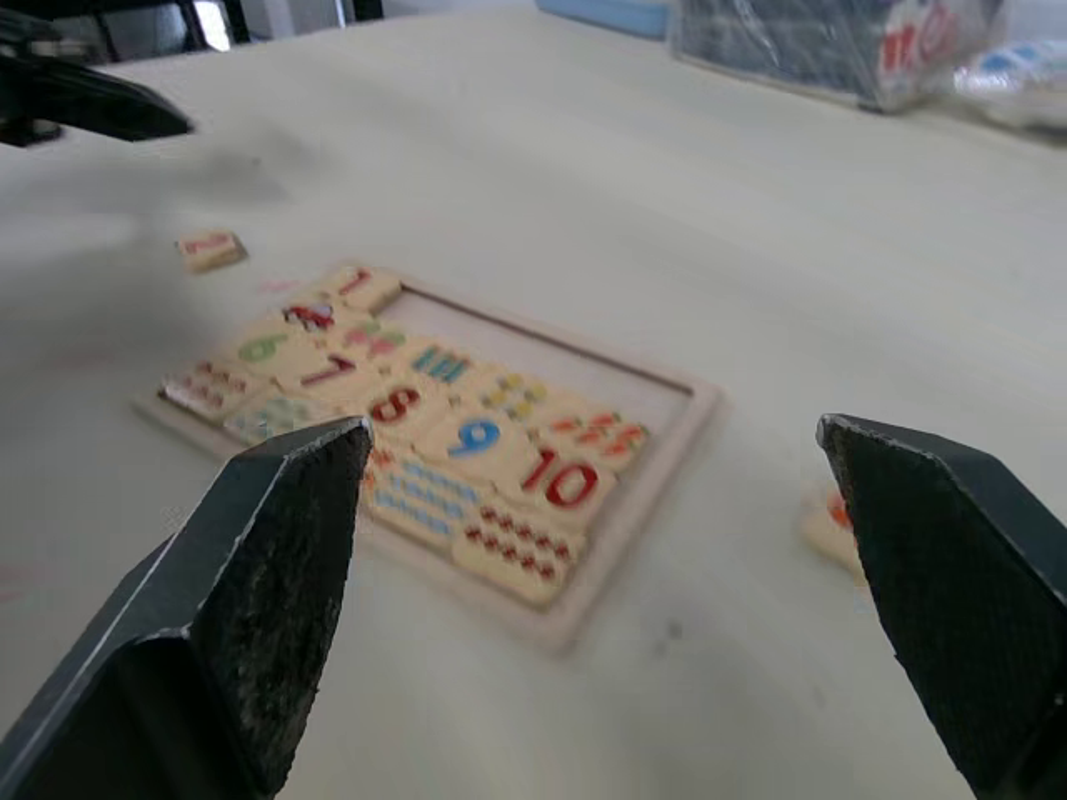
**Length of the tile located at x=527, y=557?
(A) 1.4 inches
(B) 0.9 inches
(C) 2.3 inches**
A

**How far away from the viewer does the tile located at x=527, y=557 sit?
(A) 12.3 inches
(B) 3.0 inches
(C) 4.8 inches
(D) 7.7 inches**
D

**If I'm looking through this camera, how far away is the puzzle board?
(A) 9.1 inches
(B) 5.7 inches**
A

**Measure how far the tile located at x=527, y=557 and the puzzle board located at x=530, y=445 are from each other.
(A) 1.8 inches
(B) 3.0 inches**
A

